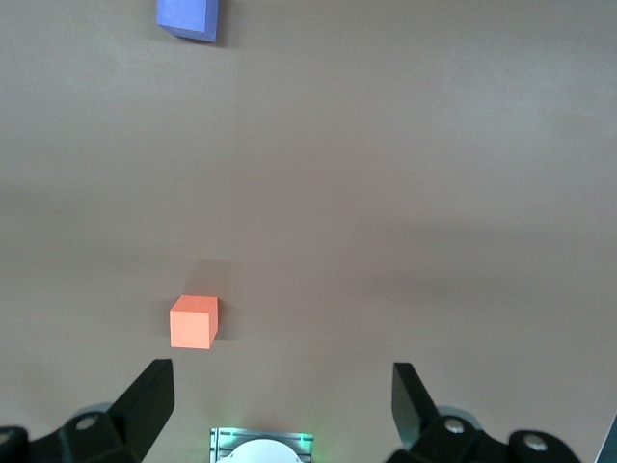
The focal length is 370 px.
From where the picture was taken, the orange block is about 570 millimeters away.
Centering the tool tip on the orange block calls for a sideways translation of 164 millimeters to the left.
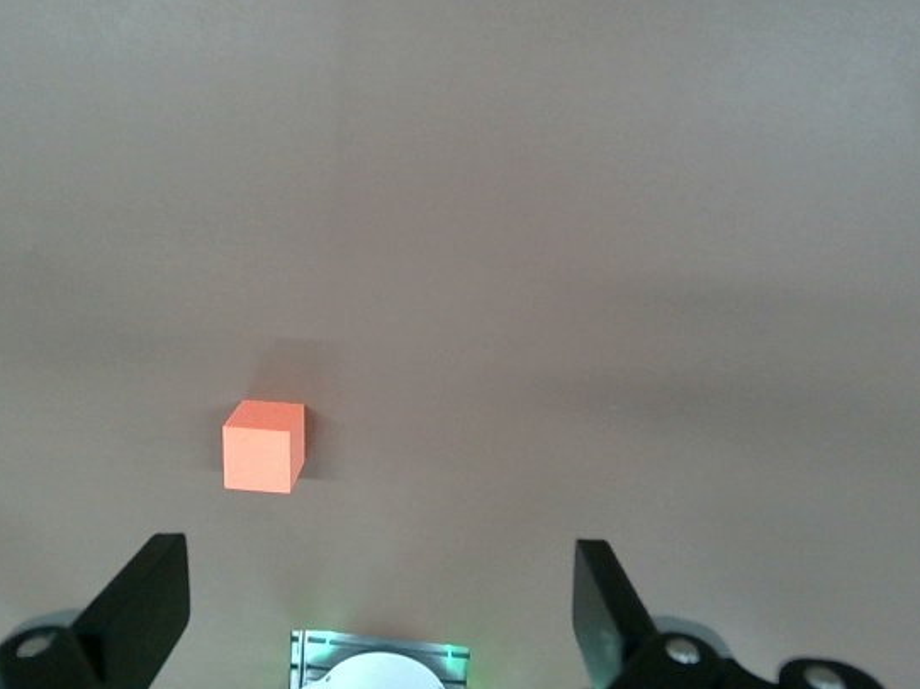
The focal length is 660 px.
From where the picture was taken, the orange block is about 577 millimeters away.
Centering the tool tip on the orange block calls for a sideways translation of 133 millimeters to the left.
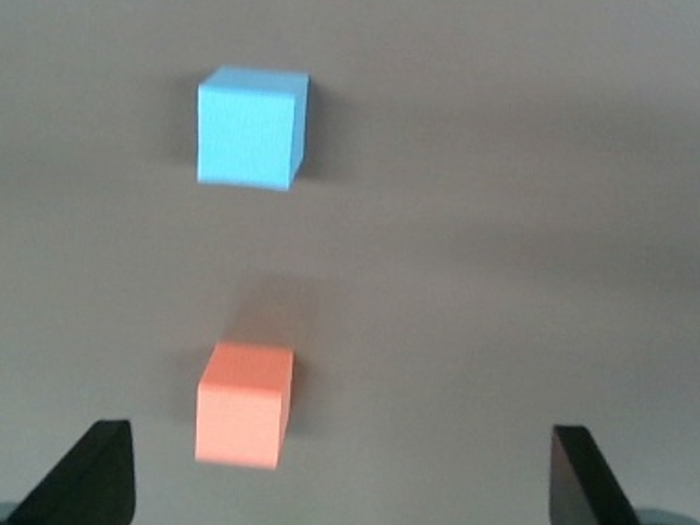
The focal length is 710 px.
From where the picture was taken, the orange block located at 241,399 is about 505 millimeters away.
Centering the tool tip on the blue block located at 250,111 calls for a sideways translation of 74 millimeters to the left.
